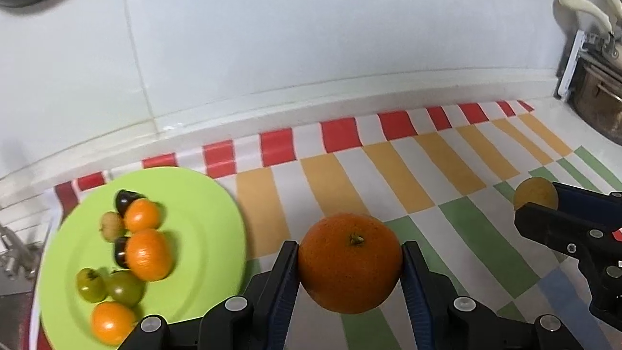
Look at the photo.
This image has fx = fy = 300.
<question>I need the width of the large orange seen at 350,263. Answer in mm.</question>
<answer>38 millimetres</answer>
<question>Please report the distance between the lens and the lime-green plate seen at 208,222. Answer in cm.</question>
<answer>22.8 centimetres</answer>
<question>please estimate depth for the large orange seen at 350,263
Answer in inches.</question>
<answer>3.6 inches</answer>
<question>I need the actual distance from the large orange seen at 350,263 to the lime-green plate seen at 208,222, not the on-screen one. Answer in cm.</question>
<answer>18.1 centimetres</answer>
